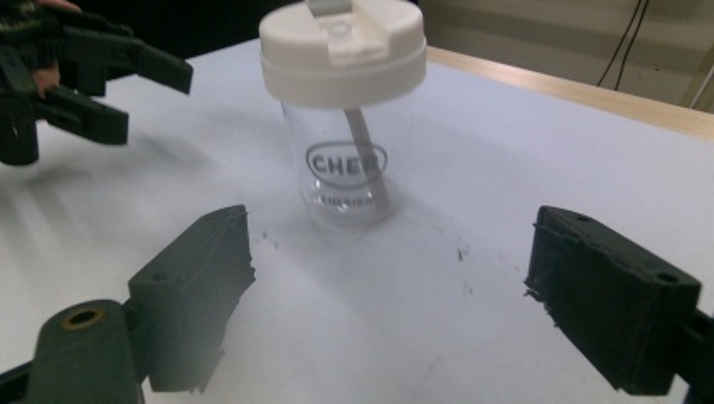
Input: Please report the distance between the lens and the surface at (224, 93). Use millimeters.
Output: Depth: 398 mm.
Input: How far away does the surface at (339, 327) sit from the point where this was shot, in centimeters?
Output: Close to 17.4 cm.
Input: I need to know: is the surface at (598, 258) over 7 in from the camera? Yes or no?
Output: no
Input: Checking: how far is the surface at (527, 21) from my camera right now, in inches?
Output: Approximately 51.8 in.
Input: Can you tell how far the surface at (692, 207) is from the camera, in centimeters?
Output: Somewhere near 22.0 cm.
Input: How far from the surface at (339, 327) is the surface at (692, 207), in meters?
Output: ~0.224 m
